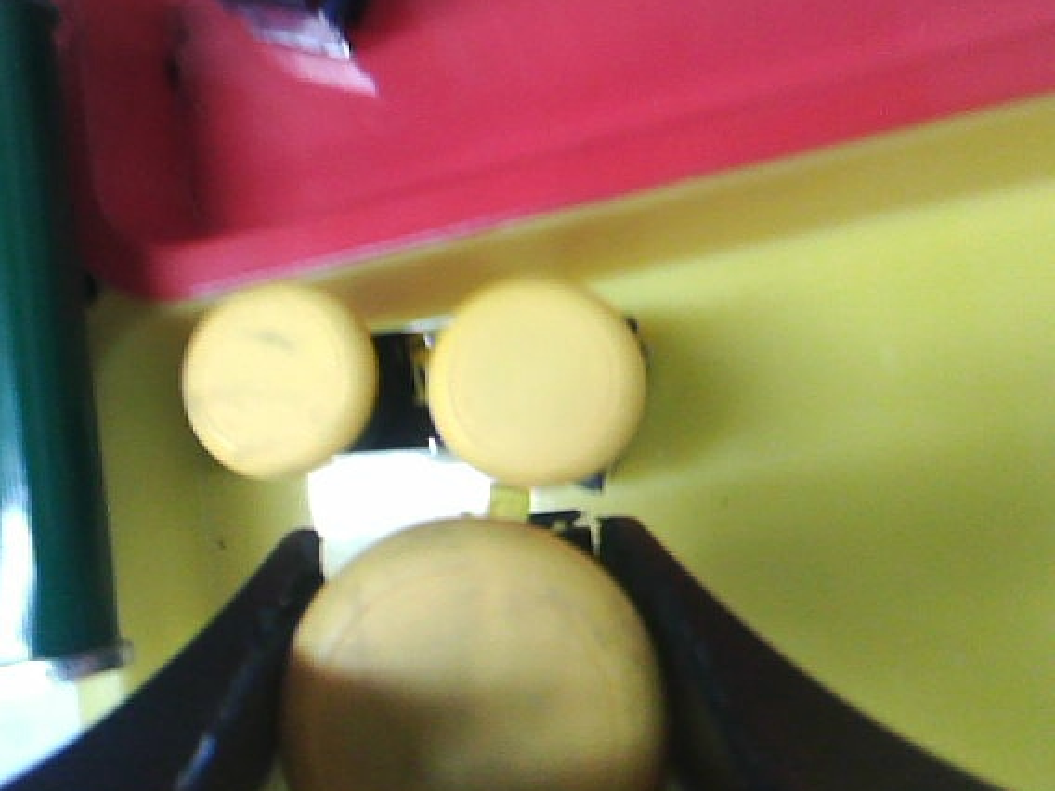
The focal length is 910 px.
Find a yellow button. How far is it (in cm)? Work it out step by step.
Pixel: (474, 669)
Endpoints: (290, 666), (656, 666)
Apparent span = 656 - 290 = 366 px
Actual span ~ 3.4 cm
Depth = focal length * actual span / apparent span = 910 * 3.4 / 366 = 8.5 cm
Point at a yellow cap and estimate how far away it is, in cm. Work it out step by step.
Pixel: (281, 368)
Endpoints: (184, 403), (373, 356)
Apparent span = sqrt((373 - 184)**2 + (403 - 356)**2) = 195 px
Actual span ~ 3.8 cm
Depth = focal length * actual span / apparent span = 910 * 3.8 / 195 = 17.7 cm
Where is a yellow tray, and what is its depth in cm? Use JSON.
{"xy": [842, 455], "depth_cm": 21.8}
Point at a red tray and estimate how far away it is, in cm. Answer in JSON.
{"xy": [554, 65], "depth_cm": 24.8}
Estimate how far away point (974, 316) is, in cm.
21.6
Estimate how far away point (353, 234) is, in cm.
22.1
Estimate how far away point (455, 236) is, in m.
0.216
